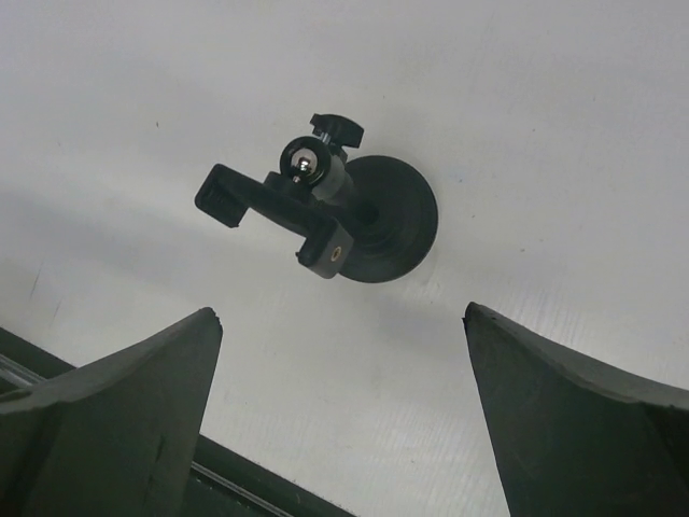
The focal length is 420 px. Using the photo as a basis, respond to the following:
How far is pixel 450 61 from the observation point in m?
0.369

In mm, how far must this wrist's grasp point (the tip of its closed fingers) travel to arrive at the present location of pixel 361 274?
213

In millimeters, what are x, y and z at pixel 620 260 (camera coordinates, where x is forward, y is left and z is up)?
(322, -213, 3)

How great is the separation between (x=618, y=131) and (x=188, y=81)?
40.5cm

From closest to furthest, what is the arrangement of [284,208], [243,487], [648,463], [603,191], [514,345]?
[648,463] < [514,345] < [284,208] < [603,191] < [243,487]

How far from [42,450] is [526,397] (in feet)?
0.316

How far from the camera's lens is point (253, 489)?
15.11 inches

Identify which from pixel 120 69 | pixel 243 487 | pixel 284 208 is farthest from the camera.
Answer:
pixel 120 69

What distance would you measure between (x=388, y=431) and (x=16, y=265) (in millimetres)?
453

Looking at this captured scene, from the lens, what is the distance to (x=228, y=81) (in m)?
0.424

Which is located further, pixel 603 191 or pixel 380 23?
pixel 380 23

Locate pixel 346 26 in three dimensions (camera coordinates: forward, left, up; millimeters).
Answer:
(397, 0, 226)

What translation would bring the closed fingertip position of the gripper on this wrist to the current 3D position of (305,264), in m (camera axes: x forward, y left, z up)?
(0.033, 0.016, 0.017)

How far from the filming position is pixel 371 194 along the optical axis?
0.360 meters

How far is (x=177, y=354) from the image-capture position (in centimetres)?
11.1

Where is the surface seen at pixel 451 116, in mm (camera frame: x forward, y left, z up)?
(364, -92, 128)

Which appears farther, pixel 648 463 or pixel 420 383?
pixel 420 383

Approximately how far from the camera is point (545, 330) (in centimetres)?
33.1

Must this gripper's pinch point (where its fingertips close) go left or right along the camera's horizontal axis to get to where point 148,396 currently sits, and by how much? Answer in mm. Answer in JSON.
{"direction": "left", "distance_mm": 44}

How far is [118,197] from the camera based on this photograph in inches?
17.61

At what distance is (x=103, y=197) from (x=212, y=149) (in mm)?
139

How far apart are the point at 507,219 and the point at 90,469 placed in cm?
33.4

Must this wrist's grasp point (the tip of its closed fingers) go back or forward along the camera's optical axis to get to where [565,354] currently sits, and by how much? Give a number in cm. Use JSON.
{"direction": "back", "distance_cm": 5.4}

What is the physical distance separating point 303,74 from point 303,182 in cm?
24.5

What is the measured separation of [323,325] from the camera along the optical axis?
37.8 centimetres

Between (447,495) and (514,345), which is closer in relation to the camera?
(514,345)

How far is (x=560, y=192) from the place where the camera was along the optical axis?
33.7 centimetres
